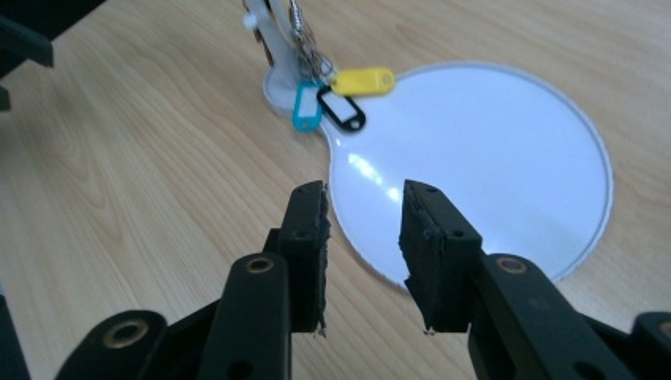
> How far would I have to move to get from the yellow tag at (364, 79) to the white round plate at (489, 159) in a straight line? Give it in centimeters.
Roughly 10.6 cm in a straight line.
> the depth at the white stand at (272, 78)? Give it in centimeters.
I'd estimate 28.6 cm.
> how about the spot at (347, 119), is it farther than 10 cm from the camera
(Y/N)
Y
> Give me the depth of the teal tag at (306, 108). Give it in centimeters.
Around 26.3 cm.
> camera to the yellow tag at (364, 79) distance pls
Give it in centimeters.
That's 25.8 cm.
